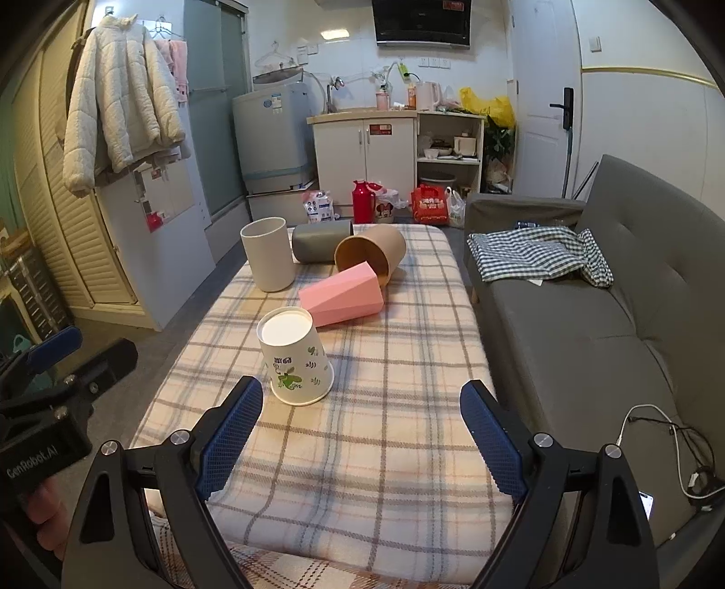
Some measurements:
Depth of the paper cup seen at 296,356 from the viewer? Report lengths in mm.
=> About 238 mm.
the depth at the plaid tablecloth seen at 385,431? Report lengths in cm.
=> 24.2 cm.
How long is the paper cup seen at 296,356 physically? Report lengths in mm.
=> Roughly 102 mm.
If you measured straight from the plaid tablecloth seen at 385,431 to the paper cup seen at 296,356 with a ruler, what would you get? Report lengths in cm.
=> approx 10.8 cm
